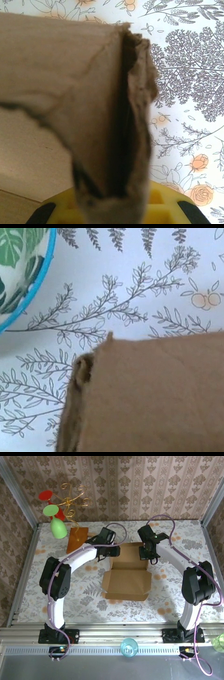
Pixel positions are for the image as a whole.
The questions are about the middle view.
Q1. What's the camera's distance to the spot at [12, 383] in centimetres?
A1. 18 cm

Q2. Determine the distance from the spot at [74, 280] to the spot at [26, 242]. Report lengths in centimetres.
A2. 4 cm

Q3. Would the spot at [150, 300] be more than 25 cm from the camera in this shot?
A3. no

